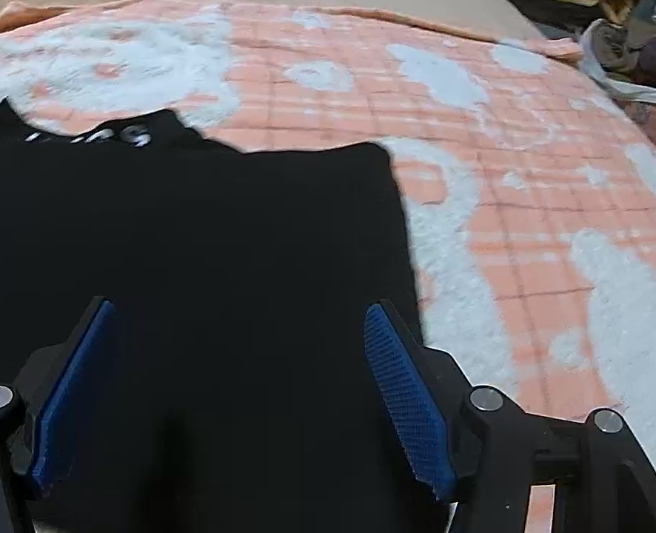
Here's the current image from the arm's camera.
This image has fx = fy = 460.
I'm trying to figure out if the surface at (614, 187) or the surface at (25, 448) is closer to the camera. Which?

The surface at (25, 448)

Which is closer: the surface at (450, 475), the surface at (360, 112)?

The surface at (450, 475)

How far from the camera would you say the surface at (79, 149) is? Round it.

25 cm

